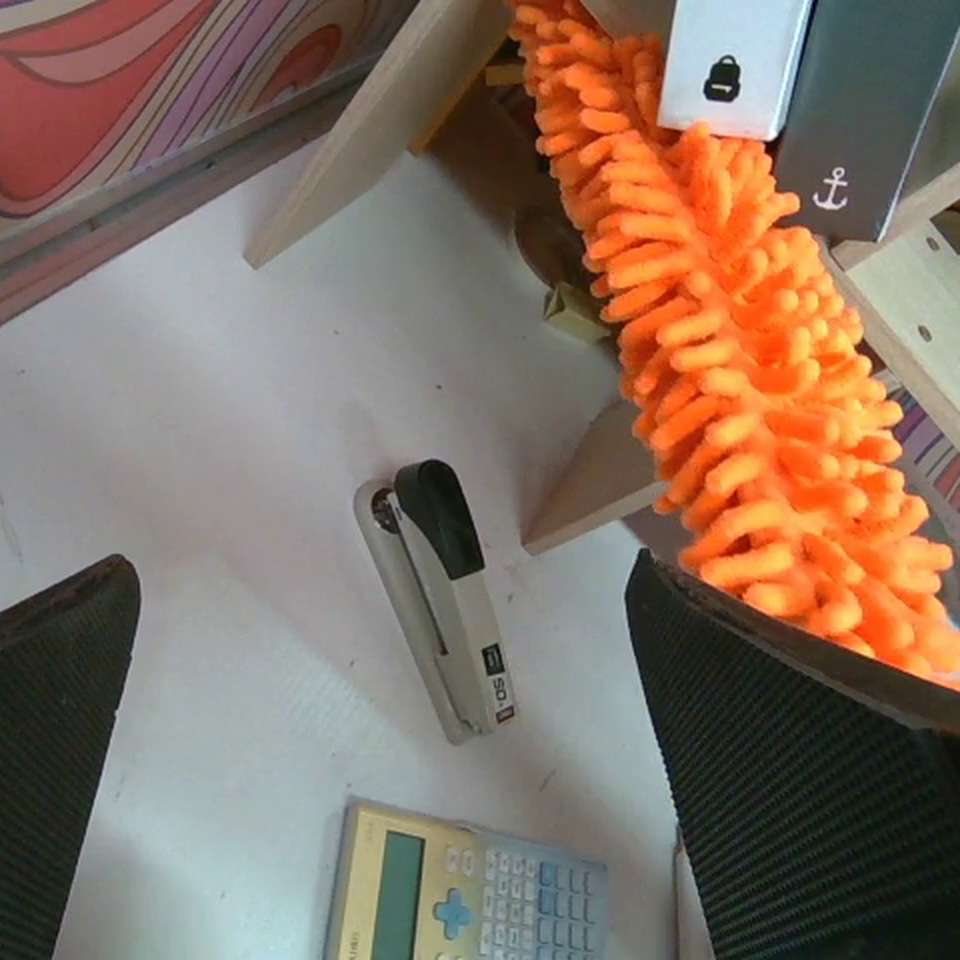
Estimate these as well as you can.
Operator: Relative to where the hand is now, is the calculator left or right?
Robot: right
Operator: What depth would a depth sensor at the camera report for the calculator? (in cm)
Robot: 37
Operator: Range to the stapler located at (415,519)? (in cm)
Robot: 42
